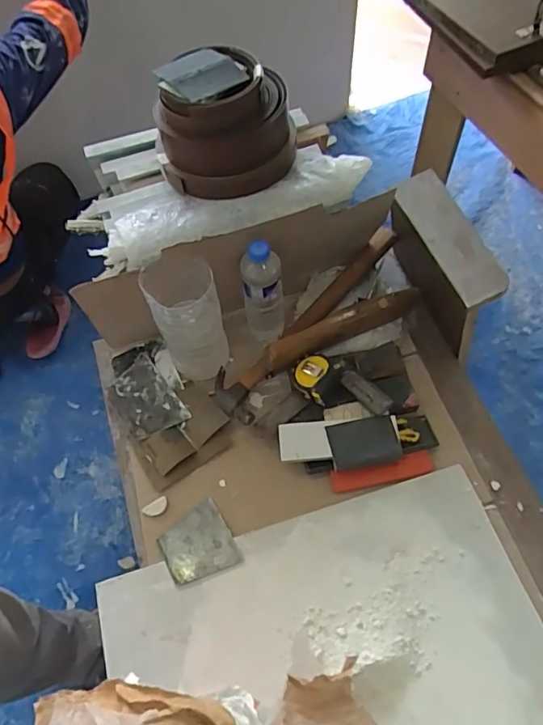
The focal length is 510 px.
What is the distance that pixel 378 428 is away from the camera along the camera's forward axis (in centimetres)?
77.6

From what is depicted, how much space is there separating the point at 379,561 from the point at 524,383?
2.948 feet

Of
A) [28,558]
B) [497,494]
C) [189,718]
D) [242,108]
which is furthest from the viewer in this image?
[28,558]

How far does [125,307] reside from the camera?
2.526 feet

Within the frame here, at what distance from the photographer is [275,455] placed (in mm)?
809

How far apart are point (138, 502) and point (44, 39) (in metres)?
0.91

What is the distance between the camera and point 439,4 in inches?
41.49

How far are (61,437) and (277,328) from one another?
0.83 metres

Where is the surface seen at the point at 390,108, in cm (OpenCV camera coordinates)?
(44.5, -94.6, 190.8)

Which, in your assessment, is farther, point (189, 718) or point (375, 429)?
point (375, 429)

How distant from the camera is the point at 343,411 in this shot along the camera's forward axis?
80.0cm

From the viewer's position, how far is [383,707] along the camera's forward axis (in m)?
0.64

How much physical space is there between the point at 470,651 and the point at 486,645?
0.02m

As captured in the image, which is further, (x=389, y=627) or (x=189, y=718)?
(x=389, y=627)

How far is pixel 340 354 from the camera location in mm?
879

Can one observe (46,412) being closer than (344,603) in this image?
No

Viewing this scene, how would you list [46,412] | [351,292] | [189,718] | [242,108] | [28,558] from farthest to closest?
1. [46,412]
2. [28,558]
3. [351,292]
4. [242,108]
5. [189,718]

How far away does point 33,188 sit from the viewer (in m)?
1.42

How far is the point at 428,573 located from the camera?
2.342ft

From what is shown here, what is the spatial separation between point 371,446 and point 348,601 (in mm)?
217

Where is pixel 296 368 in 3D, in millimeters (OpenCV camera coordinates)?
(41, 10, 815)

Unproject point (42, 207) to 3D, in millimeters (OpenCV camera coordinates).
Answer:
(-625, -422, 1393)

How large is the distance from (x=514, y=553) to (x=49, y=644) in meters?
0.78
